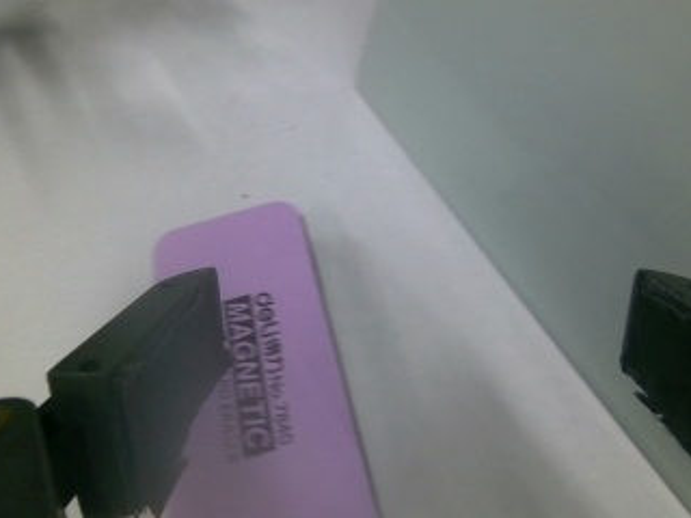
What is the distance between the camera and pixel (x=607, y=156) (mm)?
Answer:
Maybe 121 mm.
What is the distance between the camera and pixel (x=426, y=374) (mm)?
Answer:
Maybe 154 mm.
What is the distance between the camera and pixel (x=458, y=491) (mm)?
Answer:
Maybe 135 mm.
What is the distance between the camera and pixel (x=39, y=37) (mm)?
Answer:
Maybe 277 mm.
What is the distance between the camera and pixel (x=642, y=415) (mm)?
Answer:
Maybe 129 mm.
